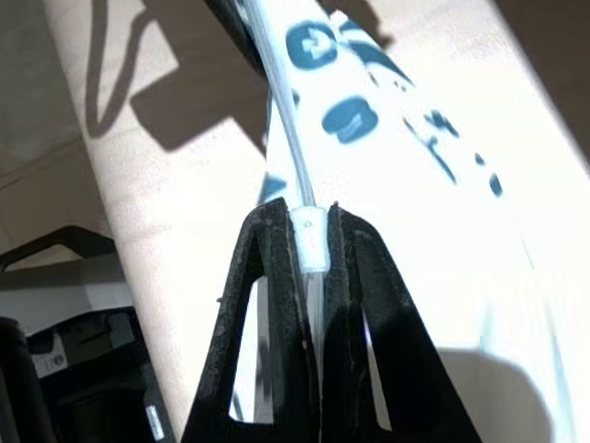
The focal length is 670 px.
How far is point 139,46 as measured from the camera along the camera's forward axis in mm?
338

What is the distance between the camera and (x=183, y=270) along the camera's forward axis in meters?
0.300

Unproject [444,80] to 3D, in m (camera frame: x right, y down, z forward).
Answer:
(0.067, -0.064, 0.310)

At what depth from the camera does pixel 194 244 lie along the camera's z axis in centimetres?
30.2

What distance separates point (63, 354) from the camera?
2.901 feet

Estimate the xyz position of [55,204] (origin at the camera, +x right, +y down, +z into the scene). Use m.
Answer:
(-0.451, -0.033, 1.228)

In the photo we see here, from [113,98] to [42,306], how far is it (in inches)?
24.35

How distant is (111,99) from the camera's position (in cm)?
33.3

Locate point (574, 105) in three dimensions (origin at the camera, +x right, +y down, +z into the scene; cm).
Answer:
(12.0, -5.0, 29.8)

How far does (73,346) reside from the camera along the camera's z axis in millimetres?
882

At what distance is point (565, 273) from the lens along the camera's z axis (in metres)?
0.277

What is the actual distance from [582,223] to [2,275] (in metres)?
0.814

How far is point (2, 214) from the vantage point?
1.243 metres

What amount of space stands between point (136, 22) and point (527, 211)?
0.212 m

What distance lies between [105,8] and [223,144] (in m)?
0.106

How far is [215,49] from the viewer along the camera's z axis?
330 millimetres

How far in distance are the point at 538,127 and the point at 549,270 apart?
0.064 metres

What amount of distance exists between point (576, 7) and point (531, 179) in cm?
8.5
